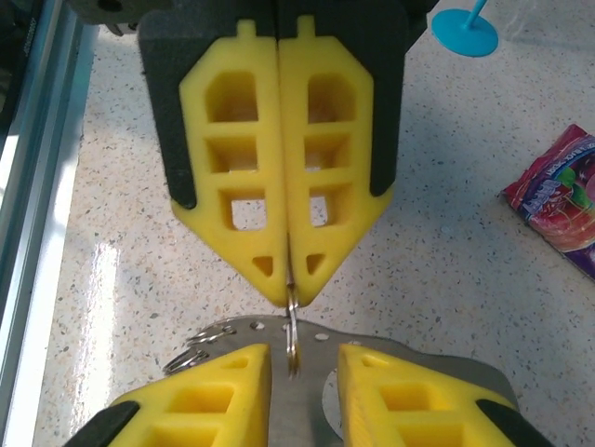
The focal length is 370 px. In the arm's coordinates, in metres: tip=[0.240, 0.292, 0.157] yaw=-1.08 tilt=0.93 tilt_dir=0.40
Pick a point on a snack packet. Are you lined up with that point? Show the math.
Snack packet: at (552, 196)
Going straight down, the gripper lands at: (273, 390)
Gap right in the picture ~ 0.209 m
Gap up in the picture ~ 0.135 m
Picture right, in the arm's axes = (cos(yaw), sin(yaw)) = (cos(-1.08), sin(-1.08)) = (0.471, -0.882)
Picture up, in the arm's axes = (-sin(yaw), cos(yaw)) = (0.882, 0.471)
Move = gap right * picture right + gap up * picture up = 0.209 * (0.471, -0.882) + 0.135 * (0.882, 0.471) = (0.218, -0.121) m
Goal = tip + move = (0.240, 0.292) + (0.218, -0.121) = (0.458, 0.171) m
Length of the move = sqrt(0.218**2 + (-0.121)**2) = 0.249 m
Lined up (within 0.02 m)? 0.249 >= 0.02, so no
